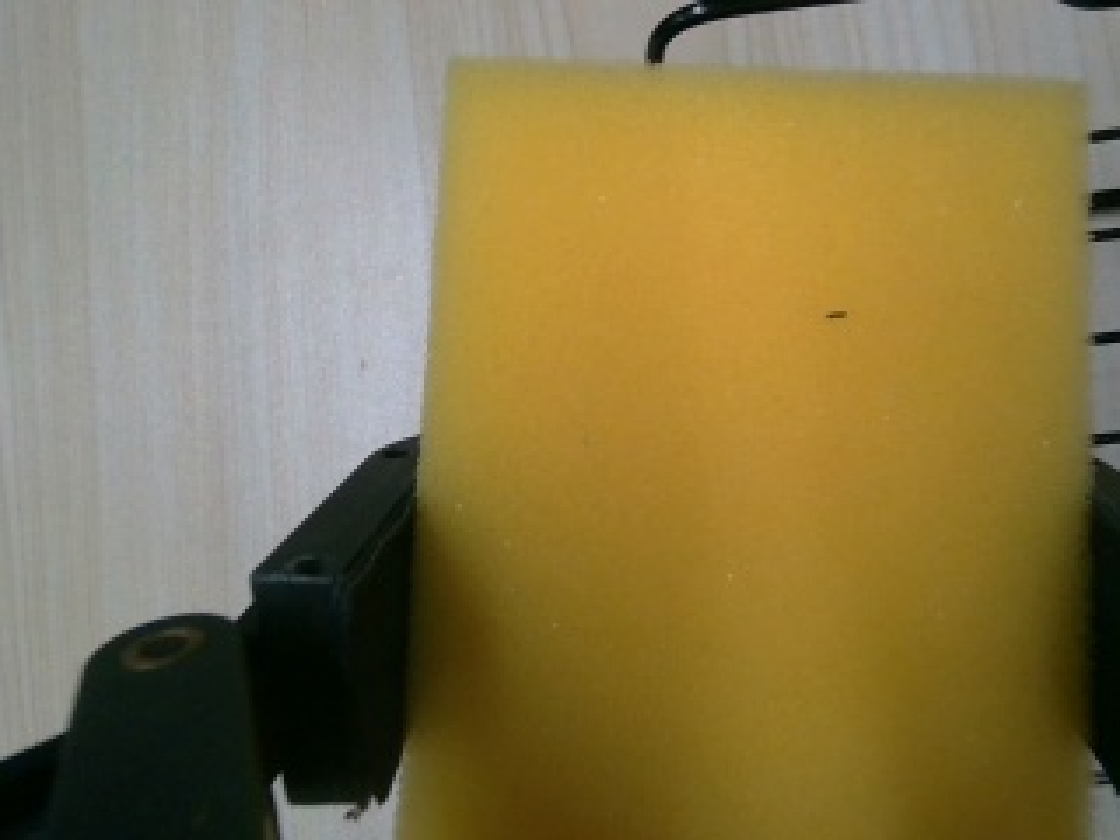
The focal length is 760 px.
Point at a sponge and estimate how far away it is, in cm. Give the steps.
Location: (750, 435)
Edges: (421, 451), (1086, 451)
Size in the image = 1086 − 421 = 665 px
Real size ≈ 6.0 cm
Depth = focal length × real size / size in the image = 760 × 6.0 / 665 = 6.9 cm
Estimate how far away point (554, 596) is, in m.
0.064
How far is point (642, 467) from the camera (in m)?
0.065
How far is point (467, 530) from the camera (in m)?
0.066
